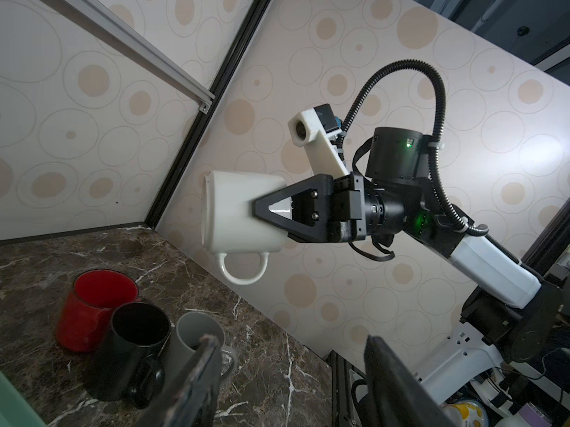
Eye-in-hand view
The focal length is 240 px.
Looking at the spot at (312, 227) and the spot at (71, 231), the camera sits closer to the spot at (312, 227).
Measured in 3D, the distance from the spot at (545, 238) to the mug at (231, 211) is 84.2 centimetres.
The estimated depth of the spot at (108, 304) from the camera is 42.6 centimetres.
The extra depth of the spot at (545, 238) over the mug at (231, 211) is 39.2 centimetres.
